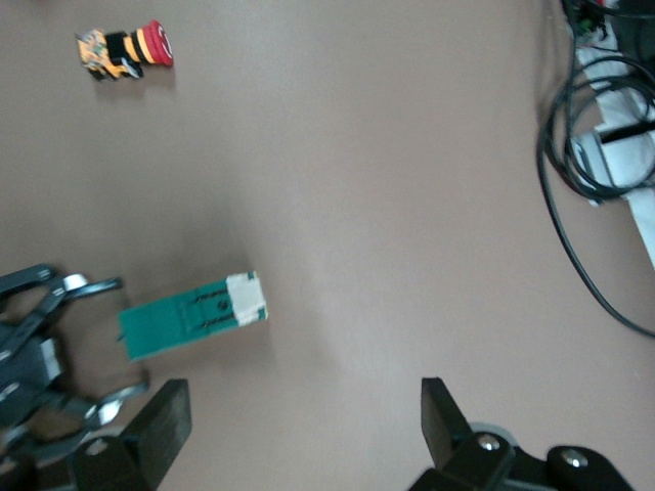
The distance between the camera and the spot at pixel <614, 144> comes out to 42.2 centimeters.
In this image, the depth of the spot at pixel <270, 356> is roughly 37.0 centimeters.
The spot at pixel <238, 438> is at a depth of 36.0 centimeters.
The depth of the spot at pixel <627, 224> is 41.7 centimeters.
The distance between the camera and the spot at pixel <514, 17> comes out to 43.2 centimeters.
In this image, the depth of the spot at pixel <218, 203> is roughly 38.0 centimeters.
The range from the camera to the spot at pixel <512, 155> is 41.4 centimeters.
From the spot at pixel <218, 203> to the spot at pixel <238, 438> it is 22.0 centimeters.
